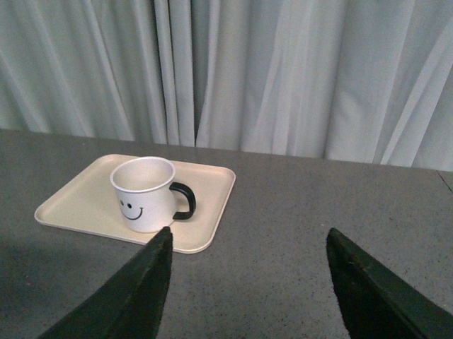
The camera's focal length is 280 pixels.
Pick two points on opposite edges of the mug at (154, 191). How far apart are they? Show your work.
Actual span ≈ 9.3 cm
Endpoints: (119, 204), (180, 183)
Apparent span = sqrt((180 - 119)^2 + (204 - 183)^2) = 65 px
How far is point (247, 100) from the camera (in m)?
0.590
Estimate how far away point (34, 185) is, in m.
0.560
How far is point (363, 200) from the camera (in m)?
0.505
